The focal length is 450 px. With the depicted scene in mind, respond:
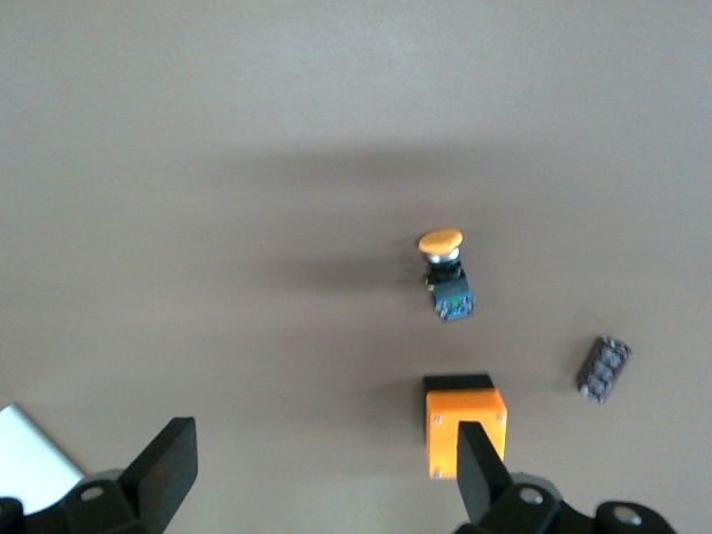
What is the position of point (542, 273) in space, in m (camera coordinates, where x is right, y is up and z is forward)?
(0.180, -0.006, 0.428)

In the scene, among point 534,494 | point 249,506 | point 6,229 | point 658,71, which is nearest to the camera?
point 534,494

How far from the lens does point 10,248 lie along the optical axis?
428 millimetres

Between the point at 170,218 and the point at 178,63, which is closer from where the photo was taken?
the point at 178,63

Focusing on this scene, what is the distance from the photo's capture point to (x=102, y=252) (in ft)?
1.40

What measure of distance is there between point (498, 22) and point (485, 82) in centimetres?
4.5

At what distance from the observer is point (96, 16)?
0.36 metres

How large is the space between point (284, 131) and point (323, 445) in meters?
0.34

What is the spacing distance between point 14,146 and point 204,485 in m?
0.41

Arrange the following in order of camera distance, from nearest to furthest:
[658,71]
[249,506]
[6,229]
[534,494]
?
[534,494], [658,71], [6,229], [249,506]

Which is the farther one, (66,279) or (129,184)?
(66,279)

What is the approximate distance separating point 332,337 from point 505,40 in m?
0.31

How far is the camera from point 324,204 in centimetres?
40.8

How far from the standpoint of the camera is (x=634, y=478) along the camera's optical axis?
51.4 centimetres

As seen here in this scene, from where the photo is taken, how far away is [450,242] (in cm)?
39.3

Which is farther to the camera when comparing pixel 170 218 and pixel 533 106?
pixel 170 218

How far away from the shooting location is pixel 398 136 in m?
0.39

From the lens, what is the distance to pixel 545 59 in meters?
0.36

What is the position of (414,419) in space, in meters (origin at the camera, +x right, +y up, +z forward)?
(0.065, -0.168, 0.489)

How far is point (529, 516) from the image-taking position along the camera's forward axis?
0.319ft

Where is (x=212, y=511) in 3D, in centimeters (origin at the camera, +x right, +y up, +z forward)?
(-17.7, -30.0, 54.2)

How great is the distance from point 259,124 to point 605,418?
0.47m

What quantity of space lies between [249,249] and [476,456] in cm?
33.8
